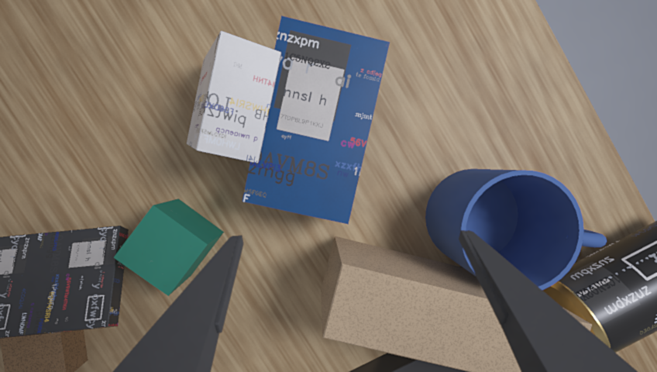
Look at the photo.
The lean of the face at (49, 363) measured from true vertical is 90°.
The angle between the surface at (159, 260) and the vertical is 90°.
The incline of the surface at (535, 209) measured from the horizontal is 90°.
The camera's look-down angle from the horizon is 86°.
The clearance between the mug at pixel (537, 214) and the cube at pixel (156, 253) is 6.8 in.
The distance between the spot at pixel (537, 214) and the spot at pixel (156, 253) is 11.4 in.
